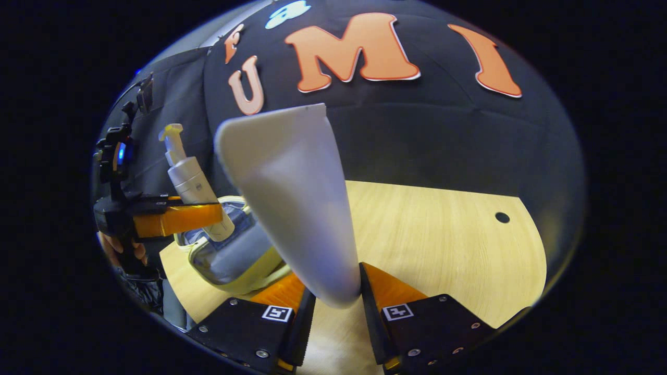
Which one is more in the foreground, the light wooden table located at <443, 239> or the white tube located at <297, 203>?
That's the white tube.

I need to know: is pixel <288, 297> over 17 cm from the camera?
no

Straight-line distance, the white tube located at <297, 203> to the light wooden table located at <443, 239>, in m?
approx 0.355 m

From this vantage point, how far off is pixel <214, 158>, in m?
0.892 m or so.

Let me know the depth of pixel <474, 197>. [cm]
Estimated at 37.6 cm.

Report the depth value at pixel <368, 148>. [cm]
48.4 cm or so.

